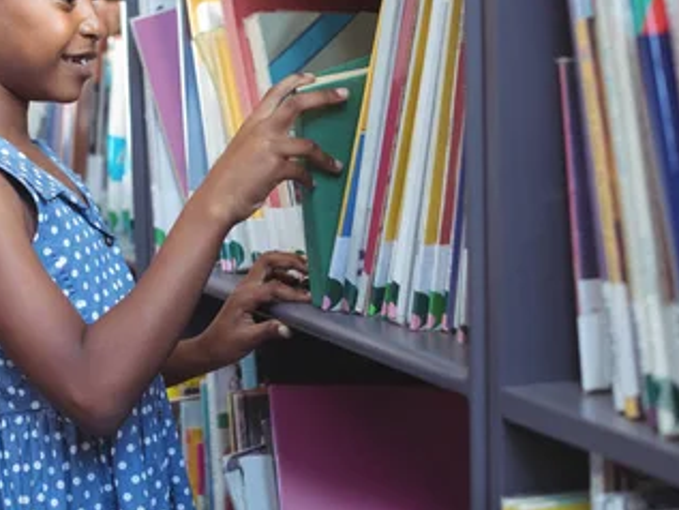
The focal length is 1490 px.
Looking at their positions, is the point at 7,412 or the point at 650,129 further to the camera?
the point at 7,412

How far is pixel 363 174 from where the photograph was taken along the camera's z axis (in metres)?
1.24

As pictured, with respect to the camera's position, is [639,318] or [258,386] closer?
[639,318]

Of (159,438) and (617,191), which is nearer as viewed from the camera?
(617,191)

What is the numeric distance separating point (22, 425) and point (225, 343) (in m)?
0.21

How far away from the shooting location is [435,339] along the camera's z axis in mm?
1129

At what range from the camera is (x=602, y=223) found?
2.95 ft

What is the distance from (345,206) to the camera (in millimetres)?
1274

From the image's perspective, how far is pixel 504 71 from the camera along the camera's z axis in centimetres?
93

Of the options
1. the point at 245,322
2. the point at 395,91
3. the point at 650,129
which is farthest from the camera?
the point at 245,322

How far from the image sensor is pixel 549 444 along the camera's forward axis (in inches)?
39.0

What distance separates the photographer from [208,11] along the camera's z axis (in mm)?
1539

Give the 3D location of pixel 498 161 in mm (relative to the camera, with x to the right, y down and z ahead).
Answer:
(99, -58, 935)

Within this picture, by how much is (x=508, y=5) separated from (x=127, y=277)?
618 millimetres

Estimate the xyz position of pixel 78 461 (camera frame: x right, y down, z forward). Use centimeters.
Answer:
(-24, 19, 136)

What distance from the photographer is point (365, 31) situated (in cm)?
147

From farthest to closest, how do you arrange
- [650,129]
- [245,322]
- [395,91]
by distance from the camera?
[245,322], [395,91], [650,129]

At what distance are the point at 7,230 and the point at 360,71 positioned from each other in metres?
0.32

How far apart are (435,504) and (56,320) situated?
0.41m

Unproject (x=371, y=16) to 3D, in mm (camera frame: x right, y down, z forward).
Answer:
(32, -236, 1473)

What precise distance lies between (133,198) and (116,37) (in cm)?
35

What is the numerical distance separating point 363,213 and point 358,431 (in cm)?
27

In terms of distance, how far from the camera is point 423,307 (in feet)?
3.83
